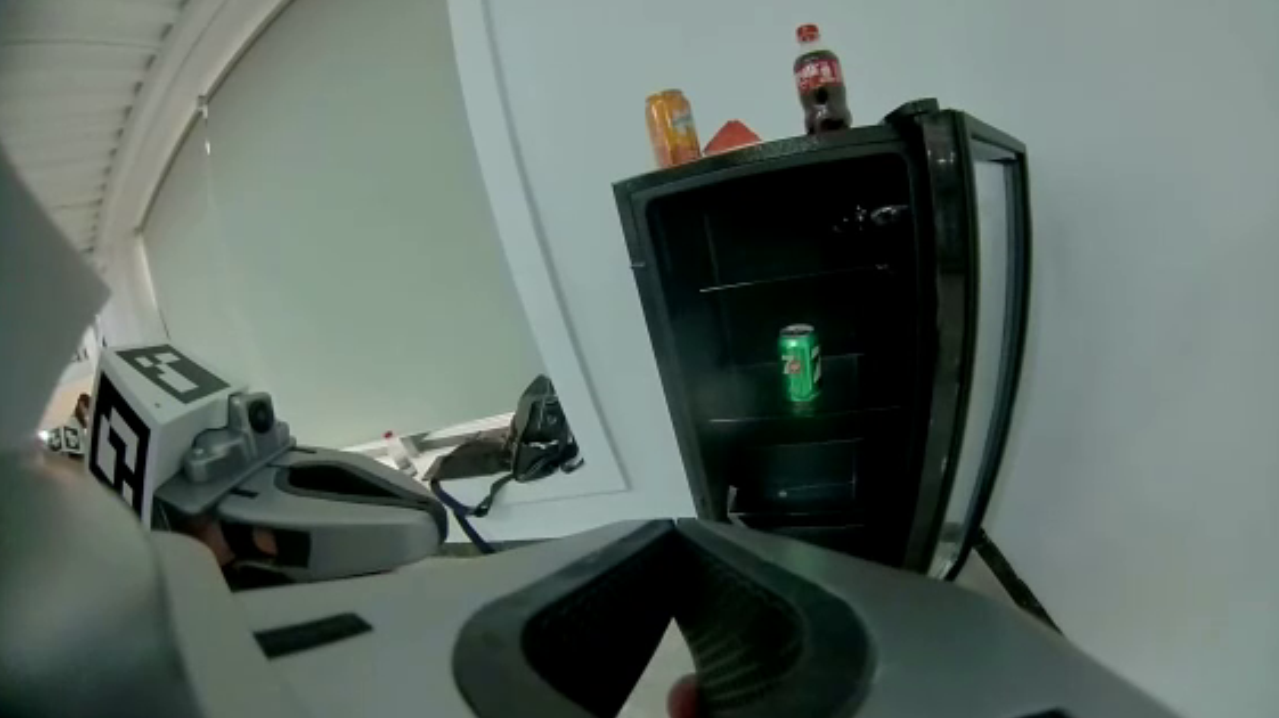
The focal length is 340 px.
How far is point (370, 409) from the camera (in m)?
1.067
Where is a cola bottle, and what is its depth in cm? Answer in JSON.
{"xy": [815, 69], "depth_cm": 34.0}
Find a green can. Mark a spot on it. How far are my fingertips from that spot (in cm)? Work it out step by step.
Where the fingertips would meet: pixel (661, 515), depth ≈ 10.7 cm
Green can: pixel (801, 356), depth ≈ 51.0 cm
Forward = object depth - fingertip depth = 51.0 - 10.7 = 40.3 cm
Right of the fingertips ≈ 18.8 cm
Down from the fingertips ≈ -4.8 cm
Distance = √(forward² + right² + down²) = √(40.3² + 18.8² + (-4.8)²) = 44.7 cm
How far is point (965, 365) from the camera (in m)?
0.326
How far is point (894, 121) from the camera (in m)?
0.303
